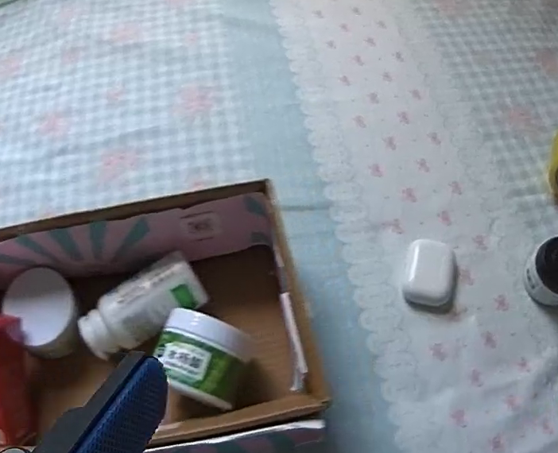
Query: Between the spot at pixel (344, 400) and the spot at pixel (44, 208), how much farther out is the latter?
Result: The spot at pixel (44, 208) is 9.0 cm farther back.
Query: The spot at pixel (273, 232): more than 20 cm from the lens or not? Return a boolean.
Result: True
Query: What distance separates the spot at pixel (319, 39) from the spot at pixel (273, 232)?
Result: They're about 29.9 cm apart.
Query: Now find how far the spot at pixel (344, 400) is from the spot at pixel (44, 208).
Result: Roughly 33.8 cm in a straight line.
